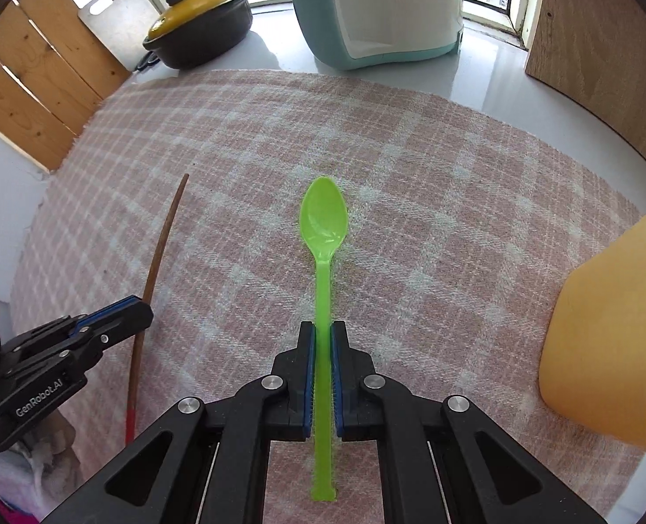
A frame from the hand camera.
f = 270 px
**How far does the camera sit from pixel <385, 174>? In cm, please.**
The camera is 16.0 cm from pixel <385, 174>.

**From where this photo was taken, how far away is pixel <157, 156>? In cm, please.**
The camera is 21.7 cm from pixel <157, 156>.

**Estimate how far the green plastic spoon at <324, 219> lies from the white tabletop at <482, 78> in the physical scene. In cm, please.**
~21.5 cm

**Which sits closer to the camera, the white tabletop at <482, 78> or the green plastic spoon at <324, 219>, in this frame?**
The green plastic spoon, it seems.

**quick q: pixel <251, 181> farther from cam than pixel <494, 389>?**
yep

